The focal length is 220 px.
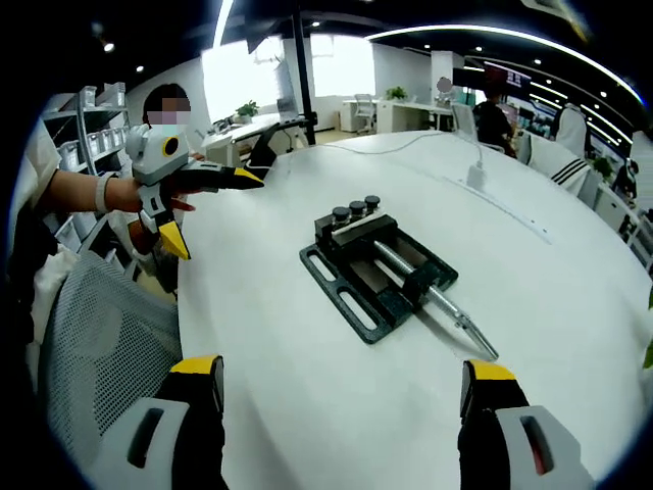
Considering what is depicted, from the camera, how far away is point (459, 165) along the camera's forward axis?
1.697 feet

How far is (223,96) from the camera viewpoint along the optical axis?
274.4 cm

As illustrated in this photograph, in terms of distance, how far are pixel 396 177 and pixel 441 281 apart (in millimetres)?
312

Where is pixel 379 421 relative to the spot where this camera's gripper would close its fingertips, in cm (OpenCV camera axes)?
(2.9, 6.7, 0.8)

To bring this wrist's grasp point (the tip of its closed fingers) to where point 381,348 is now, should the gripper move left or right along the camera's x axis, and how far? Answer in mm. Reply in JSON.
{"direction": "right", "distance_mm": 36}

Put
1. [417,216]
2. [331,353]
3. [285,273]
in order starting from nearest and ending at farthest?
1. [331,353]
2. [285,273]
3. [417,216]

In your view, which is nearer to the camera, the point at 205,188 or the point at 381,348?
the point at 381,348

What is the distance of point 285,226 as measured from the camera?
13.16 inches

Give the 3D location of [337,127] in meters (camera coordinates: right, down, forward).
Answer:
(-0.007, -2.928, 4.202)

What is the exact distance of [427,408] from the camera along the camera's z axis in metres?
0.135

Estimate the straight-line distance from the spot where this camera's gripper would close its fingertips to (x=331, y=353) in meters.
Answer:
0.063

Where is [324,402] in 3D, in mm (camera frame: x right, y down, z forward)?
(-10, 119, 149)

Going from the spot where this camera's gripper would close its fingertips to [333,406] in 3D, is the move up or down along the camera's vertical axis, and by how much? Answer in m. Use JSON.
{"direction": "down", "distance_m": 0.059}

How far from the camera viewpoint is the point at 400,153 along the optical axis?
58.4 cm

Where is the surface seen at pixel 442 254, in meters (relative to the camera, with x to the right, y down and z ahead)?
(0.139, -0.005, 0.264)

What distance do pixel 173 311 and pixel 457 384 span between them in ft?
1.127

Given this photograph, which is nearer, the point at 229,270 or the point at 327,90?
the point at 229,270

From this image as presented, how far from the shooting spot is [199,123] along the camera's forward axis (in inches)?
111.58

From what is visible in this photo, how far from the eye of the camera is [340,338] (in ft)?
0.634

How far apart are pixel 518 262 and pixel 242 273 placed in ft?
1.296

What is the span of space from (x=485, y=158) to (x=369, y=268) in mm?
734

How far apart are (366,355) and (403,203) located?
274 millimetres

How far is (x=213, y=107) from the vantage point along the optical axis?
2.799 m

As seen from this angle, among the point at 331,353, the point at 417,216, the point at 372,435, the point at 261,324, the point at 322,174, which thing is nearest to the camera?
the point at 372,435

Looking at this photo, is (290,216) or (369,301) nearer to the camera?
(369,301)

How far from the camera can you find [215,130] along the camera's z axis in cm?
261.1

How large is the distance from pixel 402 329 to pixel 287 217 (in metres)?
0.256
